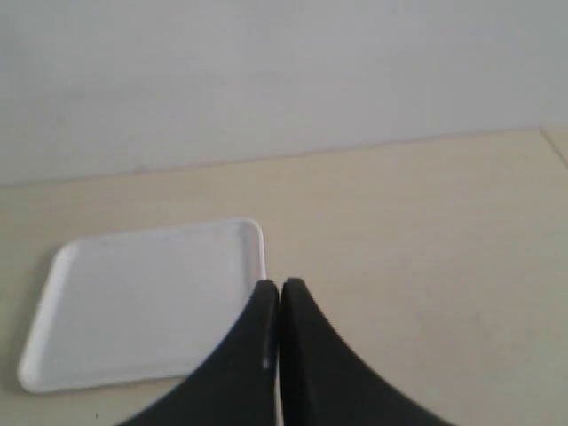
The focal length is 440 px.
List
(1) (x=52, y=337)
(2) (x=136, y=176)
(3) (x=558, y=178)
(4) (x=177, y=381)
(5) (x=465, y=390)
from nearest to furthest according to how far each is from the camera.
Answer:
(5) (x=465, y=390)
(4) (x=177, y=381)
(1) (x=52, y=337)
(3) (x=558, y=178)
(2) (x=136, y=176)

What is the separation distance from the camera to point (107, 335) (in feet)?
1.638

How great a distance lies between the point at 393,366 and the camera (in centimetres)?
44.5

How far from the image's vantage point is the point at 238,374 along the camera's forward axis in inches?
2.86

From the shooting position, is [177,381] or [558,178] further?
[558,178]

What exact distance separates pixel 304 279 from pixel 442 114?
0.323 metres

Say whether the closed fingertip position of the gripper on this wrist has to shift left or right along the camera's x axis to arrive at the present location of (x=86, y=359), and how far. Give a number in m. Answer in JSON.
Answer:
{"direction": "left", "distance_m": 0.213}

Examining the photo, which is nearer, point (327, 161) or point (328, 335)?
point (328, 335)

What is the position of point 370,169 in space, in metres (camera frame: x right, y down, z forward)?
(0.131, -0.038, 0.655)

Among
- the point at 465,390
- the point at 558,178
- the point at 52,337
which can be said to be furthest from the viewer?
the point at 558,178

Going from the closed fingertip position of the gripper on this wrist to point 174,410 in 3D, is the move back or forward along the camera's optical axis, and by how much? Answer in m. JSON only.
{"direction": "back", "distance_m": 0.059}

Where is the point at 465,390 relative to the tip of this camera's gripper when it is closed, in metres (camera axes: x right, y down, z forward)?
(0.175, 0.155, 0.302)

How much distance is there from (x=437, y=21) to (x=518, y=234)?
0.278m

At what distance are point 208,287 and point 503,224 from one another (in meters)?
0.378

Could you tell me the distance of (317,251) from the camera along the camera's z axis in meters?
0.557

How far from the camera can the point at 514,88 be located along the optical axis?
24.31 inches

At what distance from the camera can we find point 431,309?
48.5cm

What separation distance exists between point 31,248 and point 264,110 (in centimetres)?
37.4

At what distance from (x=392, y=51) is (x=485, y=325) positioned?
33.8cm

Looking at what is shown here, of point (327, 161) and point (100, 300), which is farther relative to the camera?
point (327, 161)

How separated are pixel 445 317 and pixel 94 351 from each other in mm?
387

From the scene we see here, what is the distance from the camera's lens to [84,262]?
57.8 centimetres

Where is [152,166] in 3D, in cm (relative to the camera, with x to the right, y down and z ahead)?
(-20.1, -4.4, 67.3)

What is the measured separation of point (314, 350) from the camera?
0.268 ft

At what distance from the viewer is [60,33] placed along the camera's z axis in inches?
19.59

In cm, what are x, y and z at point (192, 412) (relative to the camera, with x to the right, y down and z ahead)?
(-1.3, 3.0, 6.1)

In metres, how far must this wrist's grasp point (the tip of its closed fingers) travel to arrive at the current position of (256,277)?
0.416
